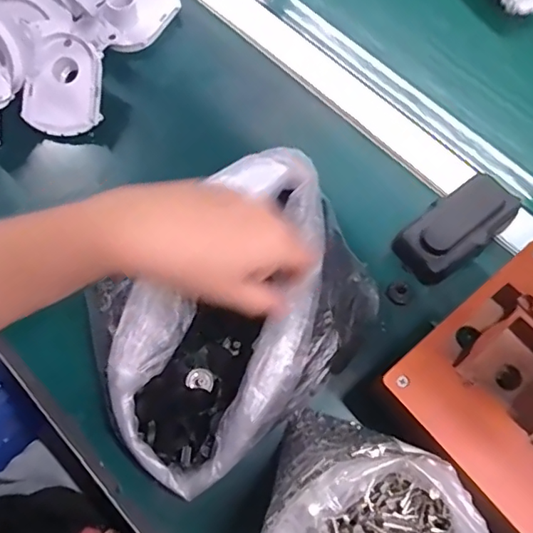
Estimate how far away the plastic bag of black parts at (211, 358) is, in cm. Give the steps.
Endpoints: (113, 422), (334, 217)
Physical span ≈ 21.3 cm
Span in the image = √((334 - 113)² + (422 - 217)²) = 301 px
Focal length ≈ 510 px
Depth = focal length × physical span / span in the image = 510 × 21.3 / 301 = 36.1 cm
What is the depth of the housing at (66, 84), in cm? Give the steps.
Endpoints: (61, 32), (61, 136)
Physical span ≈ 9.4 cm
Span in the image = 136 - 32 = 104 px
Depth = focal length × physical span / span in the image = 510 × 9.4 / 104 = 46.1 cm
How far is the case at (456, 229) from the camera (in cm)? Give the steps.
Endpoints: (408, 269), (503, 187)
Physical span ≈ 10.3 cm
Span in the image = √((503 - 408)² + (269 - 187)²) = 125 px
Depth = focal length × physical span / span in the image = 510 × 10.3 / 125 = 42.0 cm
